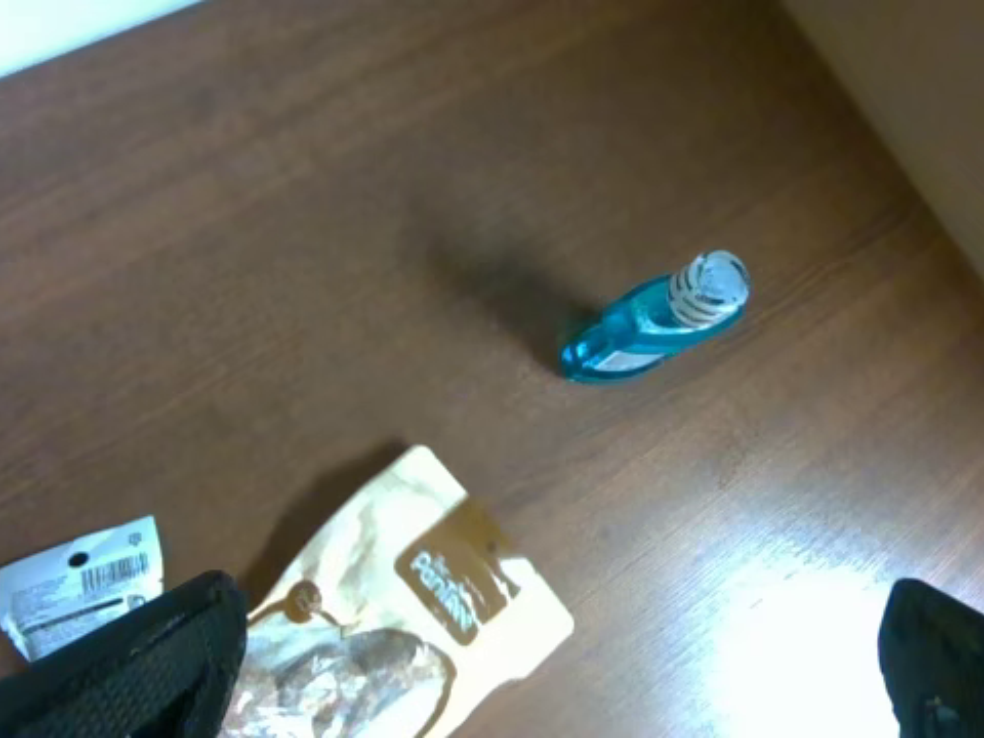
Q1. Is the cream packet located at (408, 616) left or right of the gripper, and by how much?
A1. Left by 0.089 m

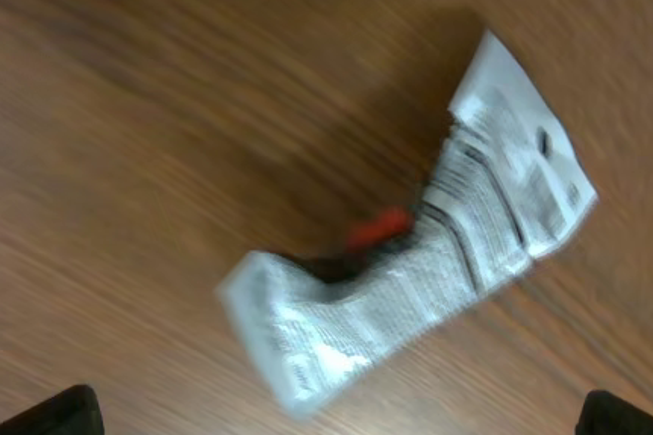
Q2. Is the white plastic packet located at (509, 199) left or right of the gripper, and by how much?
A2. Right by 0.054 m

